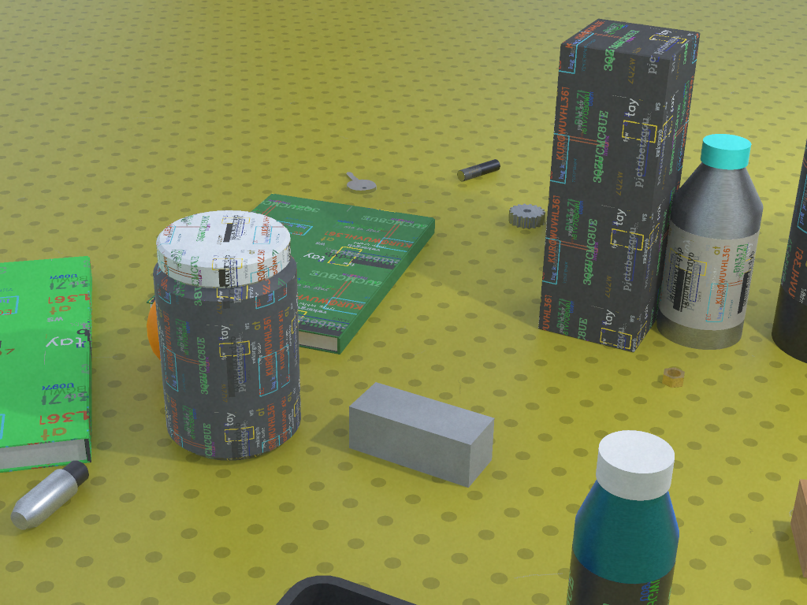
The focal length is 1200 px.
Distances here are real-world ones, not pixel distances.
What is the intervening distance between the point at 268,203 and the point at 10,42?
0.619 meters

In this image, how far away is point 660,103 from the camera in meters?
0.714

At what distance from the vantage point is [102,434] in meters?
0.698

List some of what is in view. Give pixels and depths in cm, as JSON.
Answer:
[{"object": "key", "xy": [359, 185], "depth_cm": 103.6}, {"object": "jar", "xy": [228, 333], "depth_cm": 63.3}]

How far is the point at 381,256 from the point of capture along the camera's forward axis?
888mm

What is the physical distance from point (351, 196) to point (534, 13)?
67.5 centimetres

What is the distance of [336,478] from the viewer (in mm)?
664

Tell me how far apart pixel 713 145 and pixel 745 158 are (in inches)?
0.84

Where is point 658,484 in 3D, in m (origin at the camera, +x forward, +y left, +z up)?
(0.469, -0.100, -0.071)

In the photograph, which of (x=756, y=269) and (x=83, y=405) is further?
(x=756, y=269)

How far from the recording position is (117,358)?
2.543ft

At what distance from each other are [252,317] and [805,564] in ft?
1.009

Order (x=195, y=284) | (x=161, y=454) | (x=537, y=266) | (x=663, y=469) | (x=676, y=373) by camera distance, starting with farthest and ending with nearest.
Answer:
(x=537, y=266) → (x=676, y=373) → (x=161, y=454) → (x=195, y=284) → (x=663, y=469)

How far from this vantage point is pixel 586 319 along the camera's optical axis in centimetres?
79.9

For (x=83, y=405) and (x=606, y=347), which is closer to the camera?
(x=83, y=405)

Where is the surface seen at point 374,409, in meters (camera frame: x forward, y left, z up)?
(0.675, 0.016, -0.060)

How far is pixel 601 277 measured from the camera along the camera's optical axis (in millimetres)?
780

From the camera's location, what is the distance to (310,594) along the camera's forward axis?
0.558 metres
